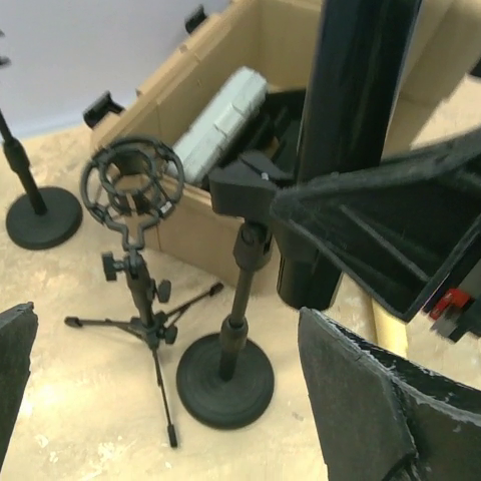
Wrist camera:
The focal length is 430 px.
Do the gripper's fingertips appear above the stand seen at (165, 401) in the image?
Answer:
yes
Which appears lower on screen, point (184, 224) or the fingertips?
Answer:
the fingertips
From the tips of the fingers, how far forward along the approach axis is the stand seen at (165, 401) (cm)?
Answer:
approximately 10.1cm
